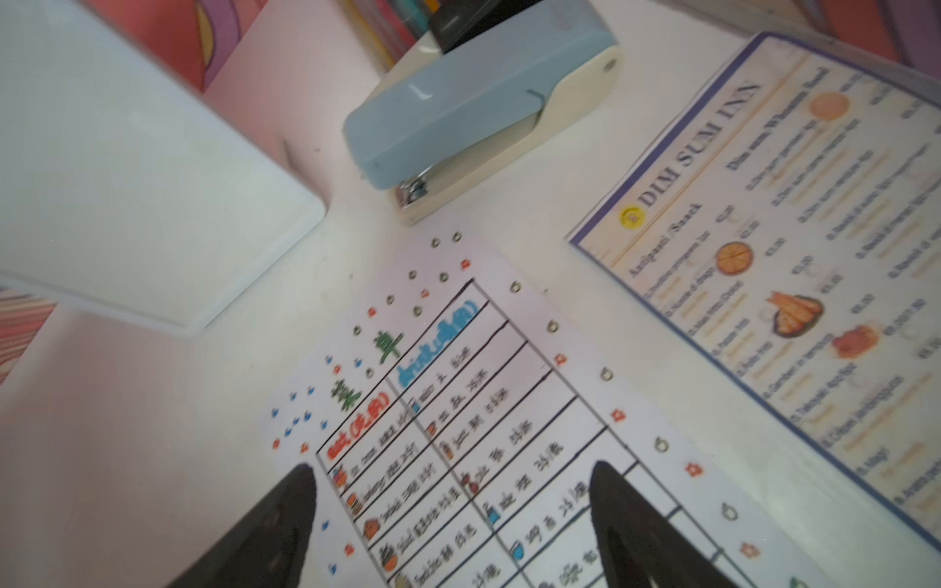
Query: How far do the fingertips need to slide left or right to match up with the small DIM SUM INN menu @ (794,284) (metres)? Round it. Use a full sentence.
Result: Taken left-right from the claw, the small DIM SUM INN menu @ (794,284) is located 0.16 metres right.
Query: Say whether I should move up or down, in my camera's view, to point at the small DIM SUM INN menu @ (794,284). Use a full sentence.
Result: Going by the hand-eye camera, the hand must shift toward the small DIM SUM INN menu @ (794,284) up.
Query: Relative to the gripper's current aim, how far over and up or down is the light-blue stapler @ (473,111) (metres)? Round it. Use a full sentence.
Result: For a straight-on approach to the light-blue stapler @ (473,111), shift the end effector 0.01 metres right and 0.09 metres up.
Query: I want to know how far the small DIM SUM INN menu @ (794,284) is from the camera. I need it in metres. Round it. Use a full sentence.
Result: From the lens, the small DIM SUM INN menu @ (794,284) is about 0.15 metres away.
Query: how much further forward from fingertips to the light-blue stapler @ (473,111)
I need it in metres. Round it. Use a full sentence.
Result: Along where the gripper points, the separation between its tips and the light-blue stapler @ (473,111) is 0.13 metres.
